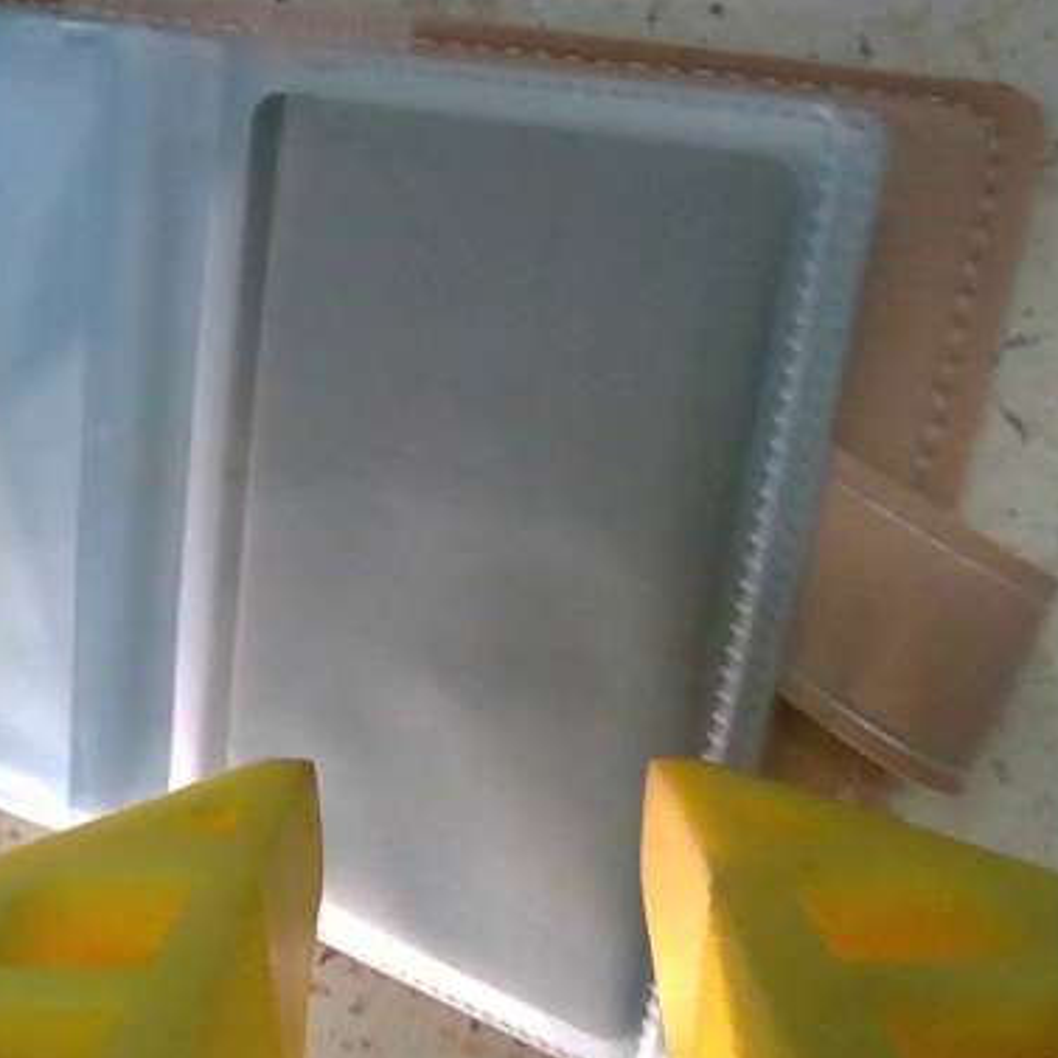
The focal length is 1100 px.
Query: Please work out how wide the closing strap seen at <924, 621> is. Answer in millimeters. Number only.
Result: 22
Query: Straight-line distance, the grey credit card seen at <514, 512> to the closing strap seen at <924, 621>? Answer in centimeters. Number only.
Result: 4.0
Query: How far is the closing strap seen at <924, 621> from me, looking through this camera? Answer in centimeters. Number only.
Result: 10.4
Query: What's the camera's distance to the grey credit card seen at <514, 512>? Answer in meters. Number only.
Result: 0.107
